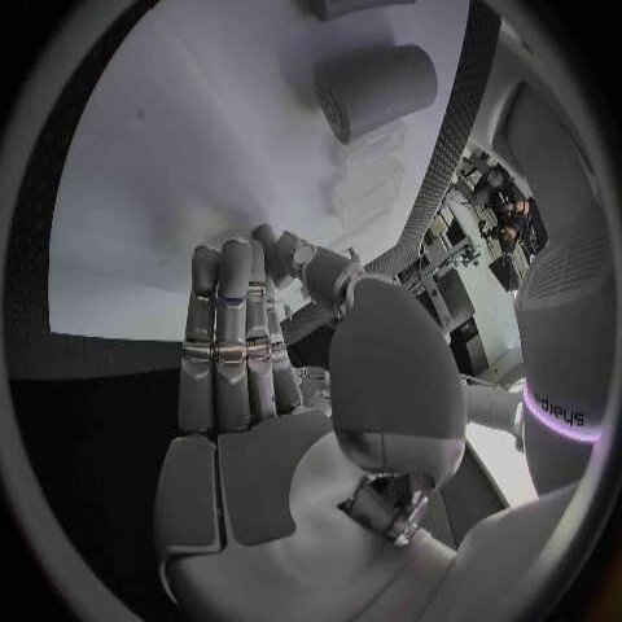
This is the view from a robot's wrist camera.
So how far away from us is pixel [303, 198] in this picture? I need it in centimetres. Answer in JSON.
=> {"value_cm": 13.2}
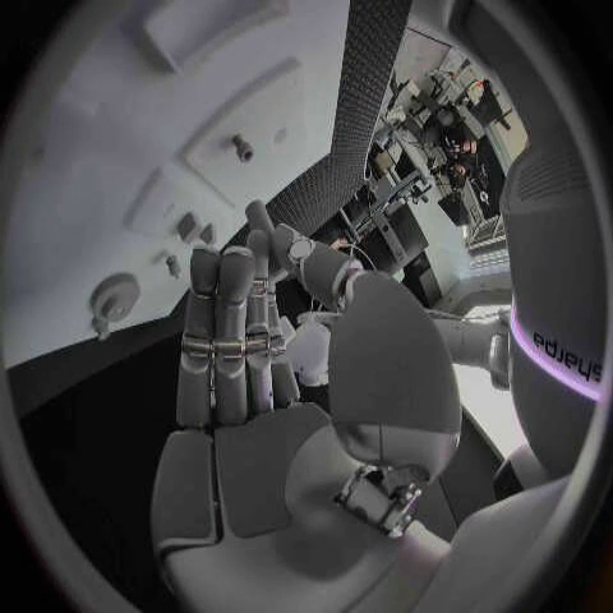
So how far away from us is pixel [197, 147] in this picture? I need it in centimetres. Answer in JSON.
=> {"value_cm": 10.0}
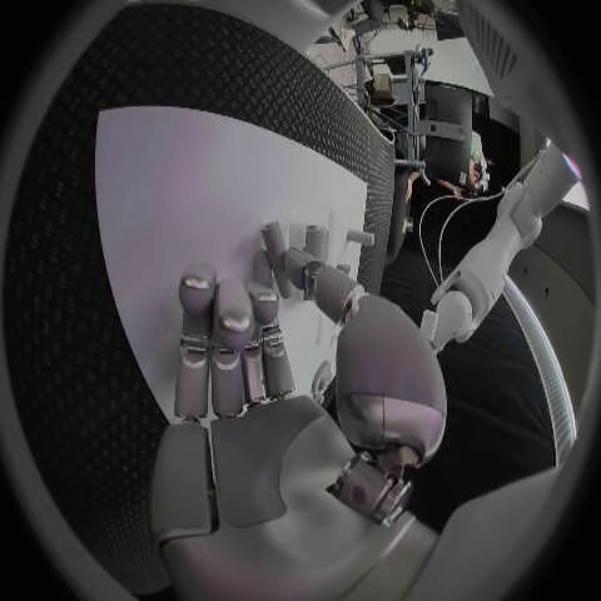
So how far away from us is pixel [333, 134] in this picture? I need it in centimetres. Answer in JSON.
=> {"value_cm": 18.4}
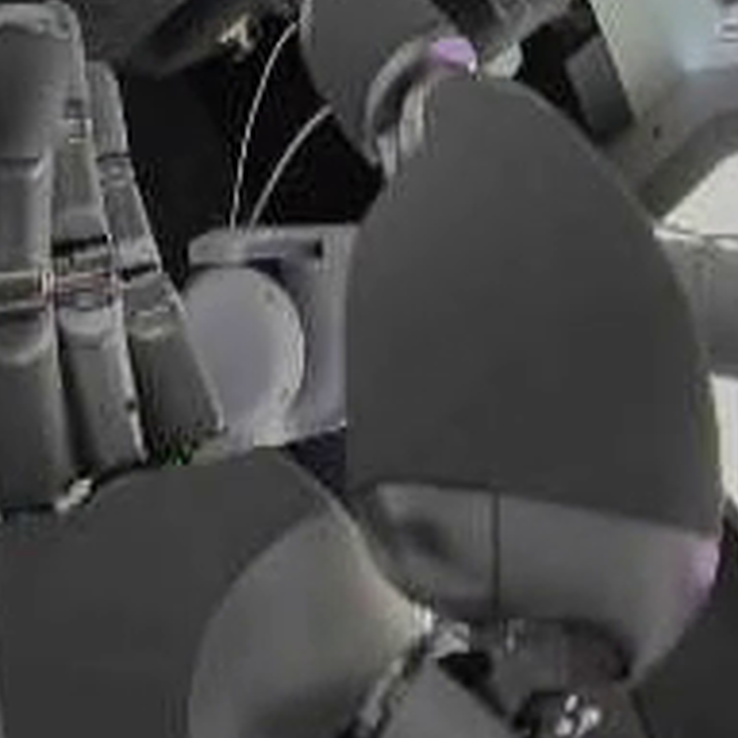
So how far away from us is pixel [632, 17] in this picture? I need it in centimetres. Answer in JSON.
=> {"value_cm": 305.3}
